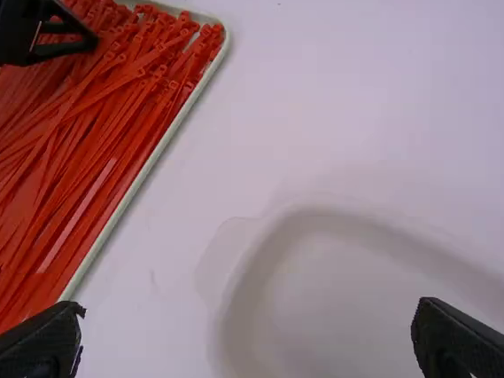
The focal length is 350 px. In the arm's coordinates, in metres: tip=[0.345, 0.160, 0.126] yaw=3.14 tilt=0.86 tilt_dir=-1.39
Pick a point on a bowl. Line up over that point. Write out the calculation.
Bowl: pixel (360, 286)
Going straight down, the gripper lands at: (298, 329)
Error right in the image ≈ 0.045 m
Error up in the image ≈ 0.028 m
Image right, in the arm's axes = (cos(yaw), sin(yaw)) = (cos(3.14), sin(3.14)) = (-1.000, 0.002)
Image up, in the arm's axes = (-sin(yaw), cos(yaw)) = (-0.002, -1.000)
Move = error right × image right + error up × image up = 0.045 × (-1.000, 0.002) + 0.028 × (-0.002, -1.000) = (-0.045, -0.028) m
Goal = tip + move = (0.345, 0.160) + (-0.045, -0.028) = (0.300, 0.132) m
Length of the move = √((-0.045)² + (-0.028)²) = 0.053 m
Lined up to begin with (within 0.02 m)? 0.053 ≥ 0.02, so no
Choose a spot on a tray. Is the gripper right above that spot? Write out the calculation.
Tray: pixel (134, 188)
Going straight down, the gripper lands at: (298, 329)
Error right in the image ≈ -0.132 m
Error up in the image ≈ 0.115 m
Image right, in the arm's axes = (cos(yaw), sin(yaw)) = (cos(3.14), sin(3.14)) = (-1.000, 0.002)
Image up, in the arm's axes = (-sin(yaw), cos(yaw)) = (-0.002, -1.000)
Move = error right × image right + error up × image up = -0.132 × (-1.000, 0.002) + 0.115 × (-0.002, -1.000) = (0.132, -0.115) m
Goal = tip + move = (0.345, 0.160) + (0.132, -0.115) = (0.477, 0.045) m
Length of the move = √(0.132² + (-0.115)²) = 0.175 m
Lined up (within 0.02 m)? 0.175 ≥ 0.02, so no
